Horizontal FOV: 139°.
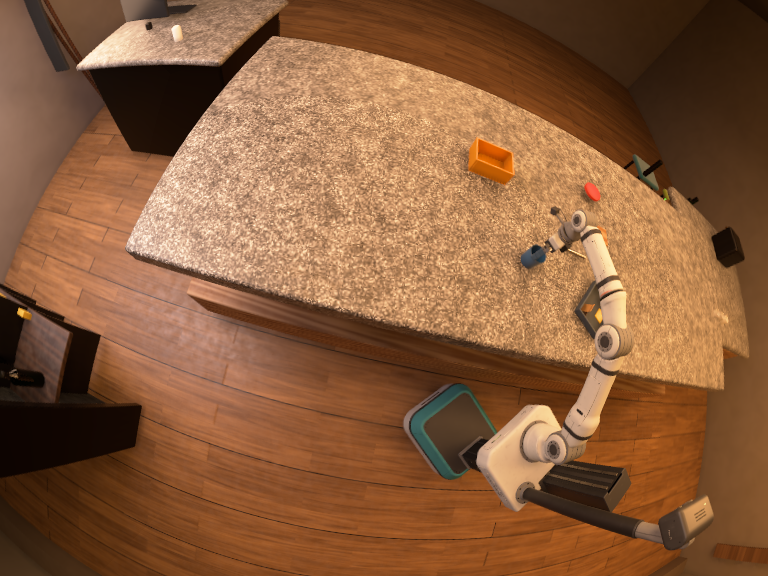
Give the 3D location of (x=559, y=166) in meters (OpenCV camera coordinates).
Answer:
(0.920, -0.637, 1.400)

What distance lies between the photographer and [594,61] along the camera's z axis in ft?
16.000

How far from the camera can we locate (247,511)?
147.7 cm

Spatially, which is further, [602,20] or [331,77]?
[602,20]

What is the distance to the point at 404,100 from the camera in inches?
50.63

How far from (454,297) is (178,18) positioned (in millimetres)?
2486

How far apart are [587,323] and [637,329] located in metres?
0.442

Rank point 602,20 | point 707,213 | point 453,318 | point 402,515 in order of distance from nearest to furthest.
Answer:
point 453,318 < point 402,515 < point 707,213 < point 602,20

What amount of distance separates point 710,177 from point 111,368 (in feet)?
25.989

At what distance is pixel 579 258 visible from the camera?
48.23 inches

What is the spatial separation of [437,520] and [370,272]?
5.866ft

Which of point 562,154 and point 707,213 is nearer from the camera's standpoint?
point 562,154

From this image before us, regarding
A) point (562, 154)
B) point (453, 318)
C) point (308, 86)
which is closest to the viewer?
point (453, 318)

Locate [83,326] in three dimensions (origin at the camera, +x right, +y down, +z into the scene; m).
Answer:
(-2.155, 0.276, 1.531)

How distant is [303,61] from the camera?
4.124 ft

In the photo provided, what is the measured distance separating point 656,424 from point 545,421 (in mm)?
2851

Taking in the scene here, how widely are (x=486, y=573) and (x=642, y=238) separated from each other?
2.555 meters

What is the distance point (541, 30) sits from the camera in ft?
15.444

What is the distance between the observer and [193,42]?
1191 mm

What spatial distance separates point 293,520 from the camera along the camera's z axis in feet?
4.995

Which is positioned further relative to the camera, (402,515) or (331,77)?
(402,515)

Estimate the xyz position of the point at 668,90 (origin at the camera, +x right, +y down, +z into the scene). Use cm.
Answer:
(606.0, -420.7, 381.1)

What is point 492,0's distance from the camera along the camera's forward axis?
4403mm
